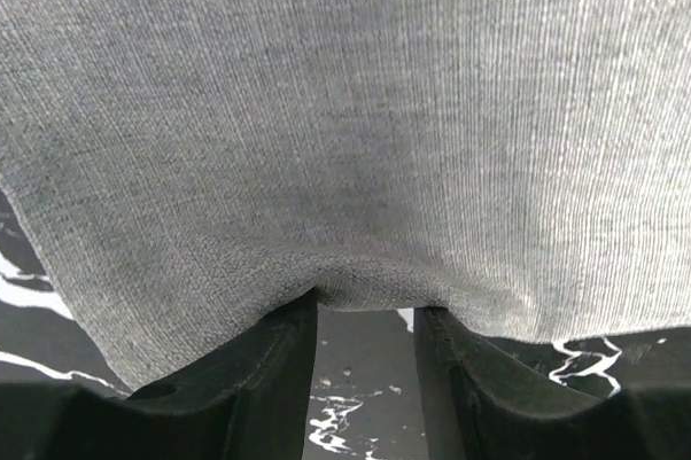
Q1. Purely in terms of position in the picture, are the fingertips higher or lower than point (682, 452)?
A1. higher

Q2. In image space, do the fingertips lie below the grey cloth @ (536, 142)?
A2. yes

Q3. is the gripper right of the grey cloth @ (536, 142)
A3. no

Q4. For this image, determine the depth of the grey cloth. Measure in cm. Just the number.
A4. 10.4

